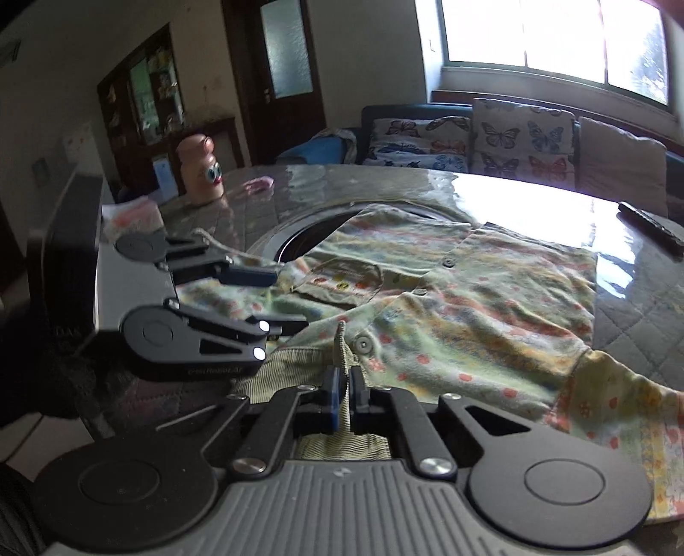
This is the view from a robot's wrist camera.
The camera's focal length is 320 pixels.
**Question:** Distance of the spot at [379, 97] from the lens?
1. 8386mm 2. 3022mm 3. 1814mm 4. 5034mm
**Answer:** 3

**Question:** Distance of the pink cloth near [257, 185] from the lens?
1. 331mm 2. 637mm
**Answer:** 2

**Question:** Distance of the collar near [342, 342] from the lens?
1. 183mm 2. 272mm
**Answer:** 1

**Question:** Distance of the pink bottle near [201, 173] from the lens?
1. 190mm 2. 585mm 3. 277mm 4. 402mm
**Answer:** 2

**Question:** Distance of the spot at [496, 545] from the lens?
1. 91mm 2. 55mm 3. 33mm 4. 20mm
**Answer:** 3

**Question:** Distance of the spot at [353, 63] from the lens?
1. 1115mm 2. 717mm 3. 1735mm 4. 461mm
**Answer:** 3

